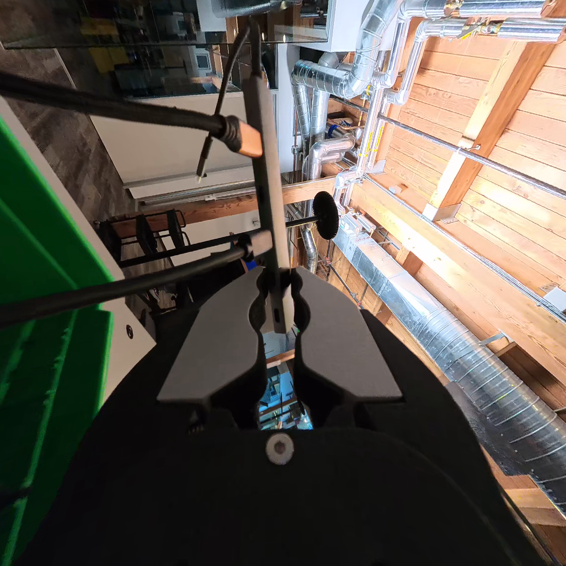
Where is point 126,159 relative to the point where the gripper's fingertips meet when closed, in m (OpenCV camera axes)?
(-2.171, -1.697, 3.142)

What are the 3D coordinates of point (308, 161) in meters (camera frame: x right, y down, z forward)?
(0.340, -1.635, 3.201)

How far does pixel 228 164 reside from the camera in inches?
150.94

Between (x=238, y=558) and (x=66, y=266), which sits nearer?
(x=238, y=558)

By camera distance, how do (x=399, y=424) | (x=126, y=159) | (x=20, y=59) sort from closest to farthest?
(x=399, y=424) → (x=20, y=59) → (x=126, y=159)

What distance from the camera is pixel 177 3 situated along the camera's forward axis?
3197 mm

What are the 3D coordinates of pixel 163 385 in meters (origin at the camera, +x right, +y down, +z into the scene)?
(-0.034, 0.029, 0.067)

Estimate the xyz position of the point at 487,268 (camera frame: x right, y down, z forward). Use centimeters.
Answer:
(176.8, -12.4, 205.4)

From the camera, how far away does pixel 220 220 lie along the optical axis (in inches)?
193.54

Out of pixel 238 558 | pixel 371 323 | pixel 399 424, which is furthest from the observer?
pixel 371 323

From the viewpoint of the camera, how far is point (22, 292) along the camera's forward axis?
179 mm

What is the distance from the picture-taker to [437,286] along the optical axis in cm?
302.6

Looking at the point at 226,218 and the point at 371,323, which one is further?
the point at 226,218

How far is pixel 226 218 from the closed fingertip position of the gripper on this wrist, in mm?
5102

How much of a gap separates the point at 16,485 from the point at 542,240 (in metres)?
2.947

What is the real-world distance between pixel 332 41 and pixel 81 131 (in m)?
2.650

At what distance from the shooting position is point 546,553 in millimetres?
2085

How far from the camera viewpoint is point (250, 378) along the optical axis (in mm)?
70

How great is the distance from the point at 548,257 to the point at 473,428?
156.9 cm

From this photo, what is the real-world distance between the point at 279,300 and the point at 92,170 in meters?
3.305

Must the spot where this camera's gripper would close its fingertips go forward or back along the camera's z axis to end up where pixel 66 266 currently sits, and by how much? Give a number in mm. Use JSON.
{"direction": "forward", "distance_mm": 37}

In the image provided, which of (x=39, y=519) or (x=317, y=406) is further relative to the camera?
(x=39, y=519)

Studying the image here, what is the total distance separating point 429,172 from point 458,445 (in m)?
3.371

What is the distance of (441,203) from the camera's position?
2.366 metres

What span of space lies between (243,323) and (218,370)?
2.1cm

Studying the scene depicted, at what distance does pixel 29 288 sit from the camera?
179mm

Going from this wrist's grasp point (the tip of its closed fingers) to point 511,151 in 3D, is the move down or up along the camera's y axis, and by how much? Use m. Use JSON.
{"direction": "up", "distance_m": 1.087}
